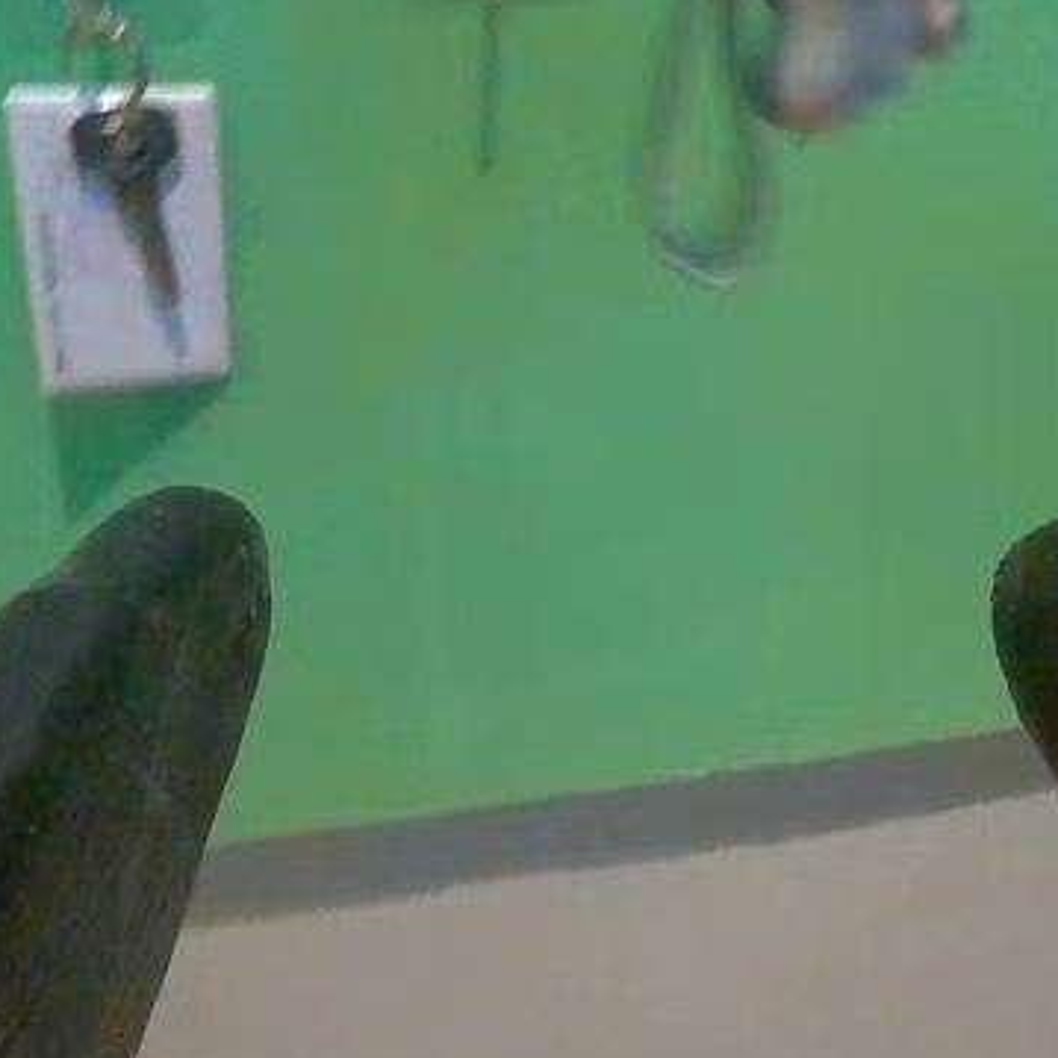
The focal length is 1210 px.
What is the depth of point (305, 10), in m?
0.32
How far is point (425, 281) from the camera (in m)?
0.36
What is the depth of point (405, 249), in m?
0.35
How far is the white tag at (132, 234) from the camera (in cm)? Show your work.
Actual span: about 5.3 cm
Endpoints: (22, 241), (222, 230)
Span in the image = sqrt((222 - 22)^2 + (241 - 230)^2) = 200 px
Distance from the camera = focal length * actual span / span in the image = 1210 * 5.3 / 200 = 32.1 cm
